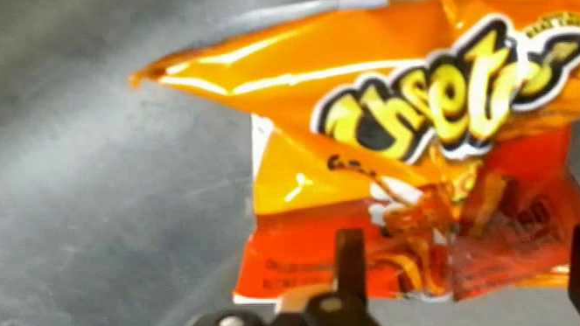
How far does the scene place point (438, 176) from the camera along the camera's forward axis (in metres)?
0.16

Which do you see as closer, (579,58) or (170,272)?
(579,58)

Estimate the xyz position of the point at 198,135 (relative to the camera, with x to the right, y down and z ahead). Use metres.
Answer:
(-0.028, -0.008, 0.201)

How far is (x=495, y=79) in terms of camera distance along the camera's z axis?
0.439ft

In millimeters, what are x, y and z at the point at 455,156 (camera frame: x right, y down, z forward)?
(39, -2, 149)

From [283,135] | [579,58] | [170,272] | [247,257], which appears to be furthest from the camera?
[170,272]

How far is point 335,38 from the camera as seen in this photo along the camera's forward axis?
13.6 centimetres

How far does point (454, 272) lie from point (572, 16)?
0.08 metres

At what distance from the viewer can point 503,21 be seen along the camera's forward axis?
13.1cm

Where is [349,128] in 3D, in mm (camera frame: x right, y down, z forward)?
(14, -8, 151)

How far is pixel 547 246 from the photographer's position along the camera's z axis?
166 millimetres

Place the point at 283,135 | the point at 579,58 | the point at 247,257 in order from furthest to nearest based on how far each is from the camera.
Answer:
the point at 247,257 → the point at 283,135 → the point at 579,58

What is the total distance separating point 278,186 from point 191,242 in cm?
5.0

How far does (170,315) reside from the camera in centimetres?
22.7

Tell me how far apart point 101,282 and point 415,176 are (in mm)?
119

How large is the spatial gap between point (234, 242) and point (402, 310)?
0.212 ft

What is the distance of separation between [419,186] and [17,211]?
130mm

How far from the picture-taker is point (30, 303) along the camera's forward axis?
22.6 centimetres

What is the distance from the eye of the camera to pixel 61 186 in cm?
21.0

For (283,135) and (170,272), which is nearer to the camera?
(283,135)

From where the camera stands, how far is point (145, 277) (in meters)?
0.22

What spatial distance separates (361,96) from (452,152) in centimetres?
2.6

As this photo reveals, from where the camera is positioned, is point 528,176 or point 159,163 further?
point 159,163
